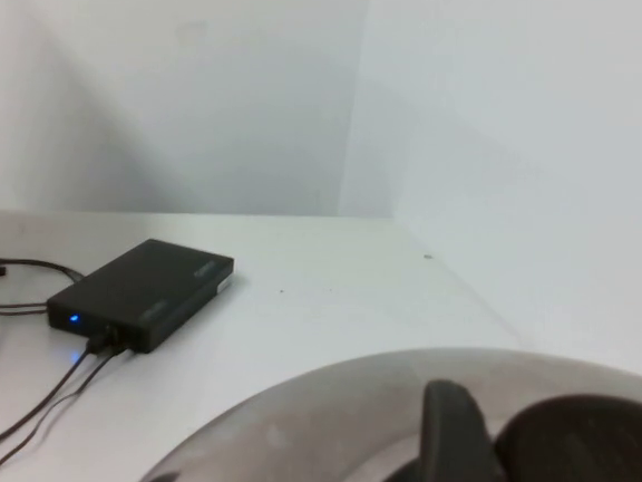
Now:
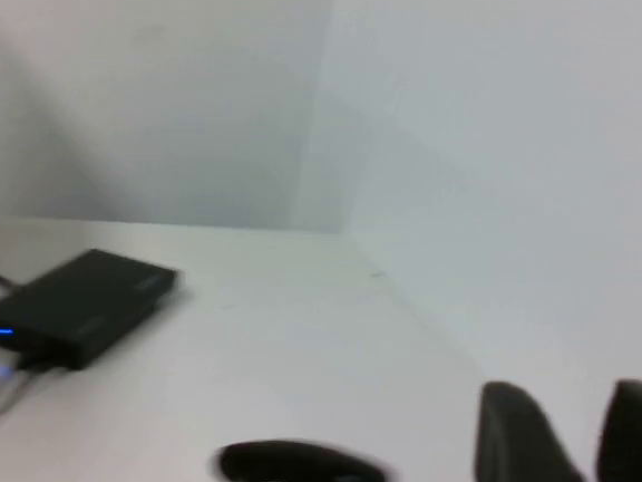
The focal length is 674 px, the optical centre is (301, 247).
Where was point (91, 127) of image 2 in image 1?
[142, 122]
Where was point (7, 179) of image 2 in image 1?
[64, 175]
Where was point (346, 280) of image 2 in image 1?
[396, 262]
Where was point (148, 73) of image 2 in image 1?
[195, 66]
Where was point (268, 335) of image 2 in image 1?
[322, 317]
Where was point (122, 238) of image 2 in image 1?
[176, 228]
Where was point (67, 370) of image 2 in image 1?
[136, 354]
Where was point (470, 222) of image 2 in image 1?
[522, 199]
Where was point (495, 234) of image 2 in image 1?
[547, 210]
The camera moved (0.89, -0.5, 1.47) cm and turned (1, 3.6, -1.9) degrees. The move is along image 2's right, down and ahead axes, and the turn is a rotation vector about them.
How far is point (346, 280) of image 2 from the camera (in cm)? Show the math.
Match in image 1: (396, 262)
Lens distortion: small
With the camera's turn undone = (396, 262) rotated by (-1, -3.6, 1.9) degrees = (352, 276)
Parallax in x = 352 − 346 = 6 px, too small to triangulate
Estimated depth ≈ 89.2 cm
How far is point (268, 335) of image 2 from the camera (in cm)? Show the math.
Match in image 1: (322, 317)
Lens distortion: small
With the camera's turn undone = (322, 317) rotated by (-1, -3.6, 1.9) degrees = (277, 329)
Parallax in x = 277 − 268 = 9 px, too small to triangulate
Estimated depth ≈ 72.0 cm
